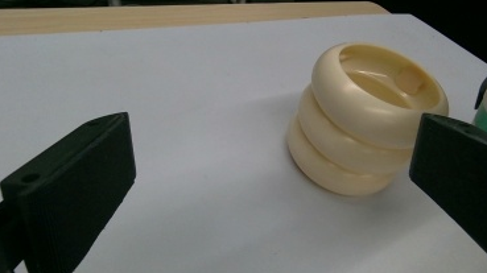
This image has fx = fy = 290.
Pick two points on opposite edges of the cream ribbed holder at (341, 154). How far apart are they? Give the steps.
Physical size ≈ 13.0 cm
Edges: (310, 178), (406, 57)
Apparent size = √((406 − 310)² + (178 − 57)²) = 154 px
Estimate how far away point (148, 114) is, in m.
0.27
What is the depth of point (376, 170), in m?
0.21
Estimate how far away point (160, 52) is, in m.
0.34
